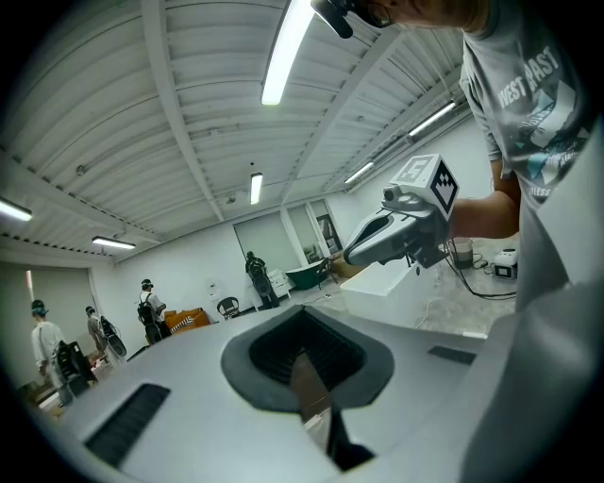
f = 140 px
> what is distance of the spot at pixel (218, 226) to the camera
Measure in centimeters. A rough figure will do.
376 cm
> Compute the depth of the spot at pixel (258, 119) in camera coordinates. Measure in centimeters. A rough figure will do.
139 cm
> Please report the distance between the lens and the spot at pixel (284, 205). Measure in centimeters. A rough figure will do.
466 cm
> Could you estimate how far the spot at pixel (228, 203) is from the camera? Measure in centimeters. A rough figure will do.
254 cm
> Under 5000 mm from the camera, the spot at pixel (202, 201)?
yes
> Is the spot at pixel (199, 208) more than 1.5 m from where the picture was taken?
yes
